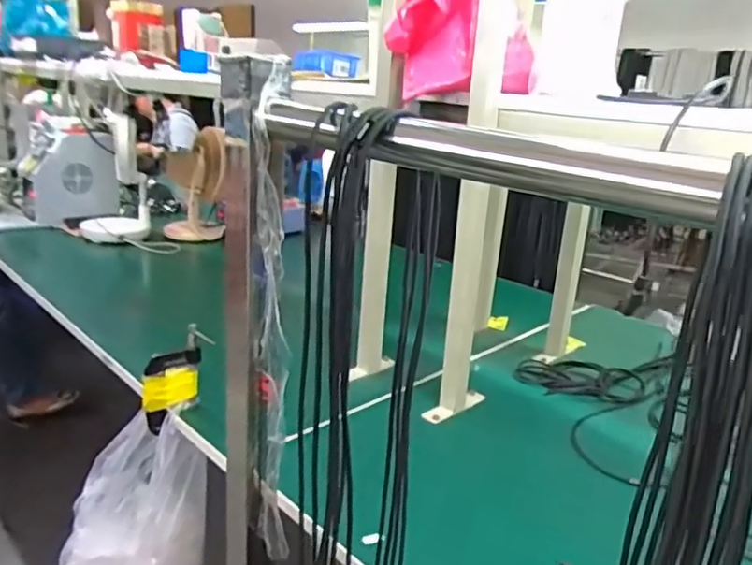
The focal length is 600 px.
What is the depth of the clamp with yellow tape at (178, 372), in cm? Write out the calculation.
Edge pixels: (141, 407), (214, 344)
Real size ≈ 14.9 cm
Size in the image = sqrt((214 - 141)^2 + (407 - 344)^2) = 96 px
Depth = focal length * real size / size in the image = 600 * 14.9 / 96 = 93.1 cm
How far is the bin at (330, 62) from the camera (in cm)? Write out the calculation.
Edge pixels: (293, 58), (359, 68)
Real size ≈ 15.0 cm
Size in the image = sqrt((359 - 293)^2 + (68 - 58)^2) = 67 px
Depth = focal length * real size / size in the image = 600 * 15.0 / 67 = 134.3 cm
